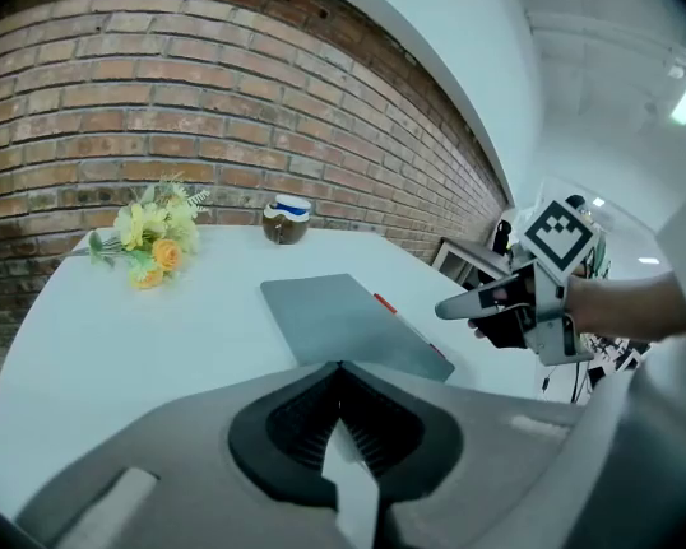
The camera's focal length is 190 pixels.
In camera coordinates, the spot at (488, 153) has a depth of 101 centimeters.
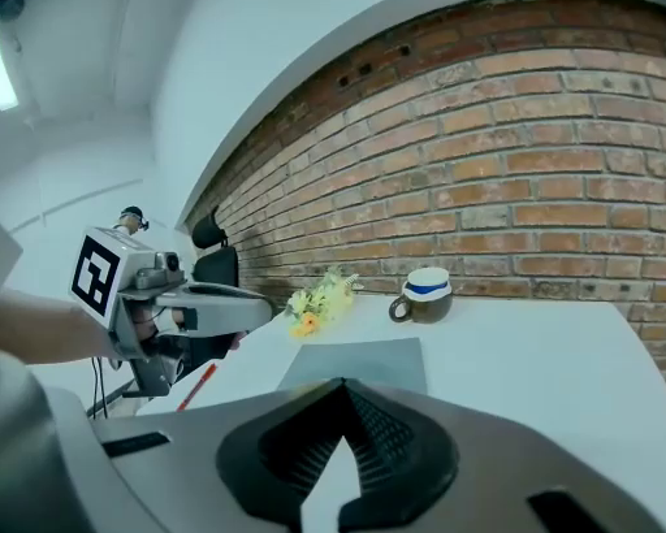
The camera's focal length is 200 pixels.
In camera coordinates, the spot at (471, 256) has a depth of 43 centimeters.
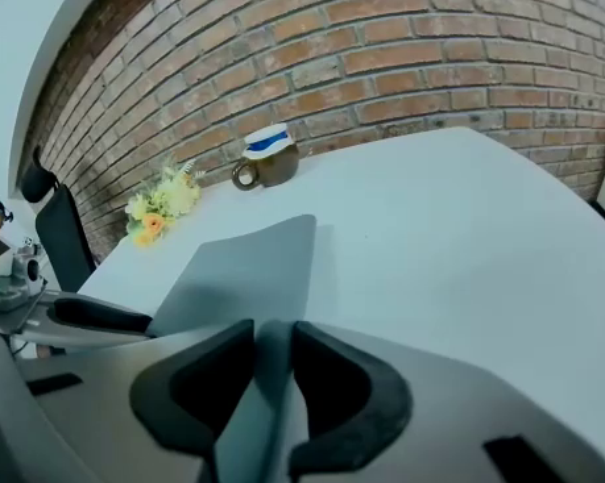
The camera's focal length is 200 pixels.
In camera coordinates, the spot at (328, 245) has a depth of 19 centimeters.
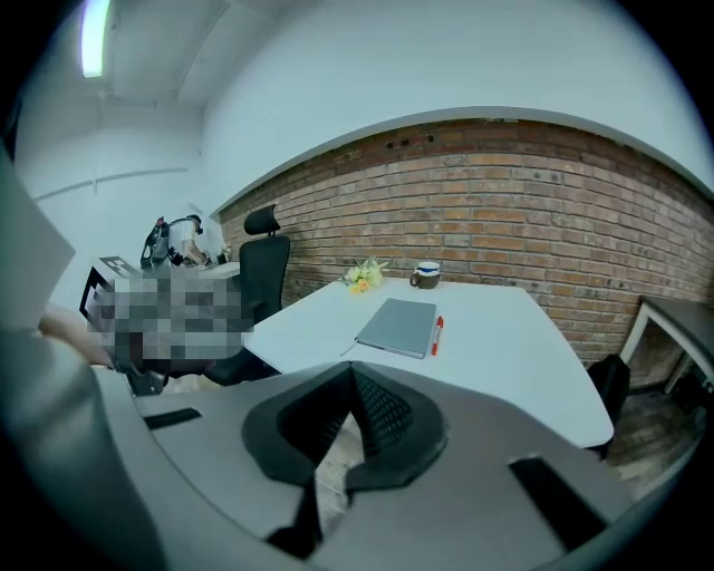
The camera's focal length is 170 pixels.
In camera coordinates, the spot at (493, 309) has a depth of 41 centimeters.
